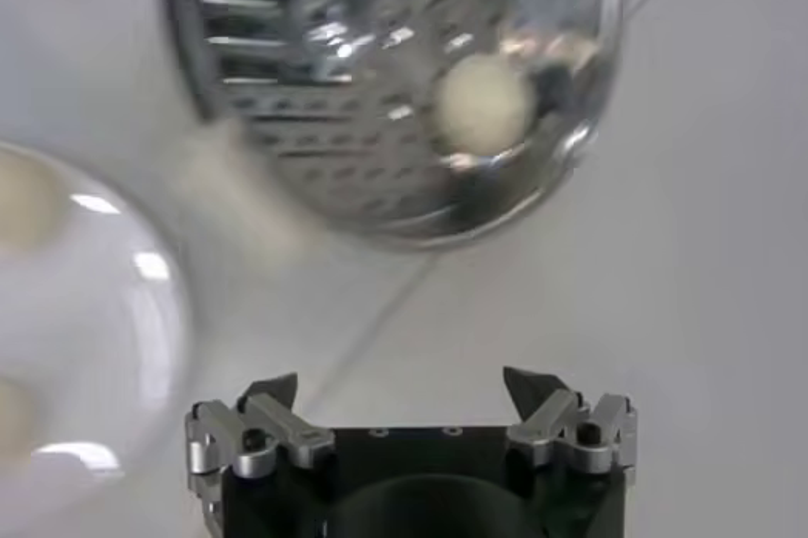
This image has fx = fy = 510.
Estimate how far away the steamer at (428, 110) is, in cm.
33.8
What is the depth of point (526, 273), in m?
0.609
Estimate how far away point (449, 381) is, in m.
0.620
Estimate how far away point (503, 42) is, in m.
0.400
